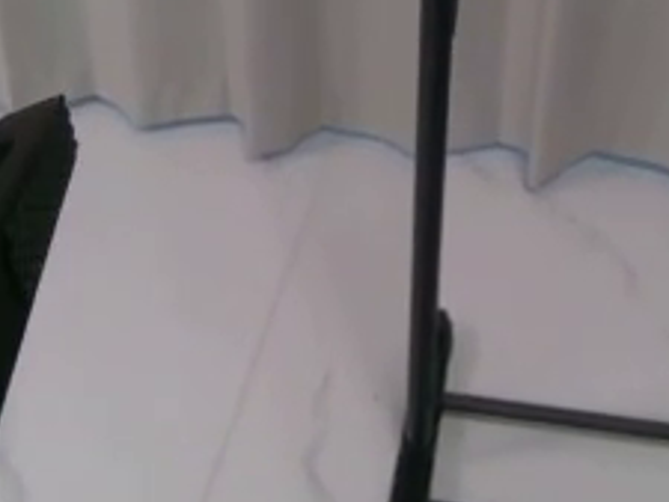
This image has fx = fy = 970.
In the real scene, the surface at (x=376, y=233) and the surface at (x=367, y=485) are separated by 41 centimeters, point to point.
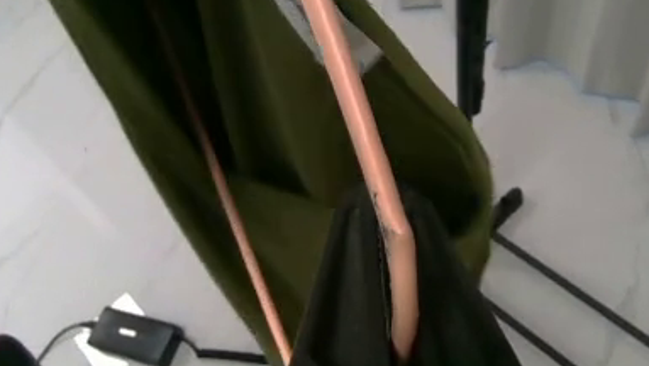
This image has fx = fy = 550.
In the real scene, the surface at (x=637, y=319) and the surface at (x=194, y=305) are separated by 97 centimeters, point to point.
